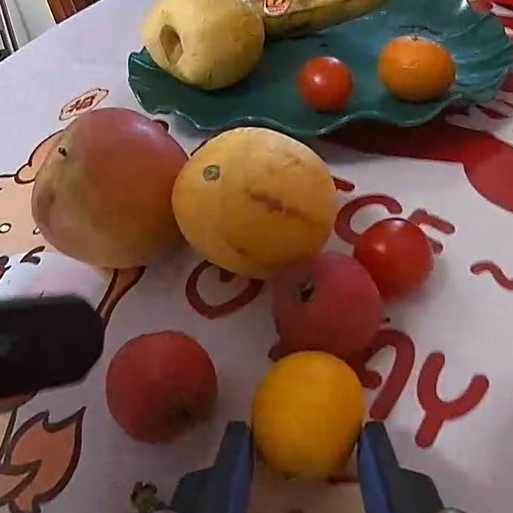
How wide does the hand have to open to take the small orange, in centimetres? Round it. Format: JSON
Answer:
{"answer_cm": 3}
